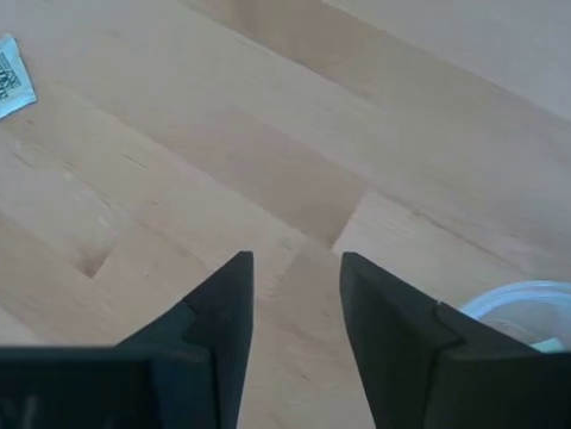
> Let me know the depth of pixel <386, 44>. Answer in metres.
about 0.257 metres
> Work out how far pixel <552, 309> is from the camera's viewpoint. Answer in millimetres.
about 216 millimetres
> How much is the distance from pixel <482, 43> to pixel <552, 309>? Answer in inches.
about 6.6 inches
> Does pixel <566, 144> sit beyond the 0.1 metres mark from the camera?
yes
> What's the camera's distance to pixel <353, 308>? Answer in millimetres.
about 99 millimetres
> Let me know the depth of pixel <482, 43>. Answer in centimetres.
about 25.5 centimetres
